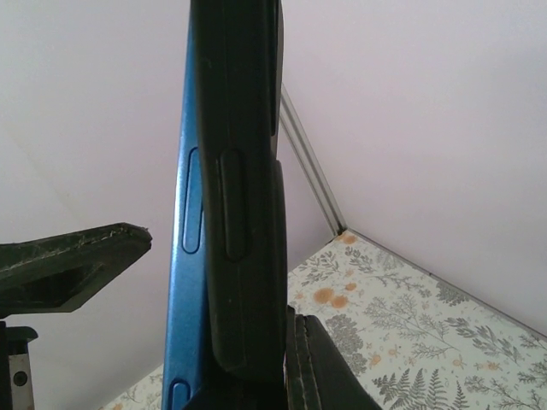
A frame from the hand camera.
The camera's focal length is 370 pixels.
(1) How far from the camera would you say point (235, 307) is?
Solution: Point (235, 307) sits about 6.0 centimeters away.
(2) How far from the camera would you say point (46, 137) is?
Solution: Point (46, 137) sits about 60.2 centimeters away.
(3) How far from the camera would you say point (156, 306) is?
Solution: Point (156, 306) sits about 76.6 centimeters away.
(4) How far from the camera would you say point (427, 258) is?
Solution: Point (427, 258) sits about 62.4 centimeters away.
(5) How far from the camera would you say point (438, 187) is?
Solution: Point (438, 187) sits about 48.9 centimeters away.
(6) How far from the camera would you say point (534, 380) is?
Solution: Point (534, 380) sits about 42.8 centimeters away.
